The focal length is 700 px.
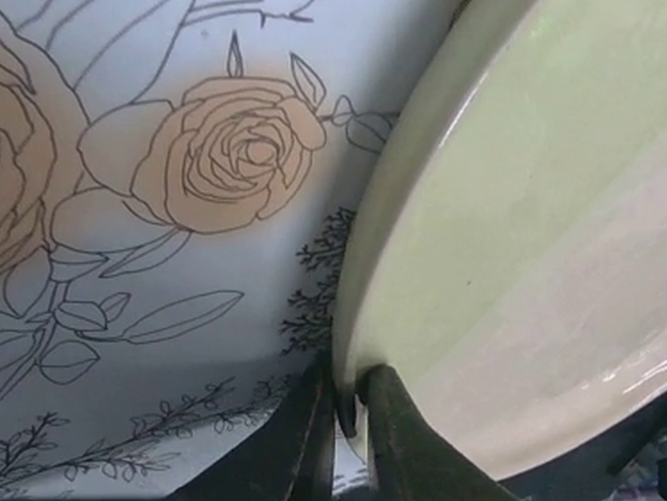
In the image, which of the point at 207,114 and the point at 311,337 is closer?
the point at 207,114

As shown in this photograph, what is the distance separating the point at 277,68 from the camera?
3.61 inches

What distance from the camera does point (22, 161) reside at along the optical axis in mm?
83

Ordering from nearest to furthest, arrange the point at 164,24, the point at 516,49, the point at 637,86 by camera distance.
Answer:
the point at 164,24 → the point at 516,49 → the point at 637,86

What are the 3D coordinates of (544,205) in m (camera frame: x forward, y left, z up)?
(0.137, -0.041, 0.009)

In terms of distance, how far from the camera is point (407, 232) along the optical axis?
11.9cm

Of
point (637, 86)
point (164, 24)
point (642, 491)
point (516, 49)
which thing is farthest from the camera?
point (642, 491)

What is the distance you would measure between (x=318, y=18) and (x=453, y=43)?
0.022 meters

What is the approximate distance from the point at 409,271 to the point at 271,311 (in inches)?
1.03

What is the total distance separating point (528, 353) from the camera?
7.11 inches

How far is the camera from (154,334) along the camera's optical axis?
114 mm

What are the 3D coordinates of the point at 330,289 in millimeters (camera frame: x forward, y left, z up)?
(130, 0, -7)

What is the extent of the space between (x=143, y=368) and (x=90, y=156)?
45 millimetres

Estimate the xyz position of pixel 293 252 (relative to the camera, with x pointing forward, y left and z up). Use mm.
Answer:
(117, 7, 0)

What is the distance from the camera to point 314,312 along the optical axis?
0.132m

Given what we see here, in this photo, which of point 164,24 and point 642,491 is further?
point 642,491

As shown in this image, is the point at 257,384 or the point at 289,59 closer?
the point at 289,59

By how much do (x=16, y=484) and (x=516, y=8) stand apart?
4.43 inches

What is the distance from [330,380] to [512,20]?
7.4 centimetres

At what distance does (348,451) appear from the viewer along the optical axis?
180mm

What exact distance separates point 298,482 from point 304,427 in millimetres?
20

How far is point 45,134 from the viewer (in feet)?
0.270

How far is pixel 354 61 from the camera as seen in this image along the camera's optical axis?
9.7 cm
